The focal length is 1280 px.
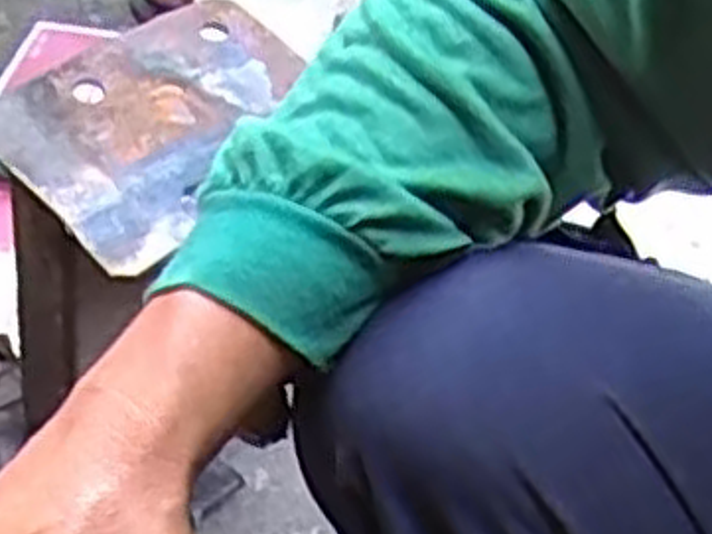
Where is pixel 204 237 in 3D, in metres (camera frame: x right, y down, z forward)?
(-0.048, -0.009, 0.398)

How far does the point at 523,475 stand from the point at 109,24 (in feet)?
2.867

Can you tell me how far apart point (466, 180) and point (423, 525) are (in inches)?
4.30

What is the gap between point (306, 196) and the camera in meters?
0.392

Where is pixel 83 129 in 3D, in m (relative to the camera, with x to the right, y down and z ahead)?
(-0.133, -0.068, 0.614)

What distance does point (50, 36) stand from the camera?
104.9 cm

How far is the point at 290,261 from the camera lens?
38.6 centimetres

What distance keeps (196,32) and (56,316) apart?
169 mm

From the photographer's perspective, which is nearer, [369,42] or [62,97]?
[369,42]

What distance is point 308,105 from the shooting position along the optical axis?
1.385ft

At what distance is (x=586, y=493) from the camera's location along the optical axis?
38.3 cm

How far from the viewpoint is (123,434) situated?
0.364 m

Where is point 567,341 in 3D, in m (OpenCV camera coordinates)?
(0.063, 0.023, 0.396)

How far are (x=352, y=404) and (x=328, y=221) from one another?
0.185ft

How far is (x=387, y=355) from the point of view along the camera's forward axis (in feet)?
1.295

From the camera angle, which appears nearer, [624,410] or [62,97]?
[624,410]

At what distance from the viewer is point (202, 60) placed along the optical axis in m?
0.660

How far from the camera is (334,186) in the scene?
0.390m

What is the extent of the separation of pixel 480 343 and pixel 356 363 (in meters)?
0.038

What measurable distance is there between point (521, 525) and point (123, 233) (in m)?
0.260
